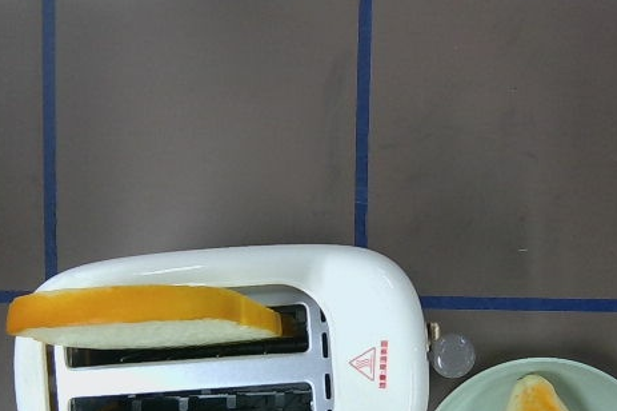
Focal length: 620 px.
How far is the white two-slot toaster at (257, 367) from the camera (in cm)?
33.0
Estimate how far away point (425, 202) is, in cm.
48.1
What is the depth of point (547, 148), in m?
0.477
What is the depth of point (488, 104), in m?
0.475
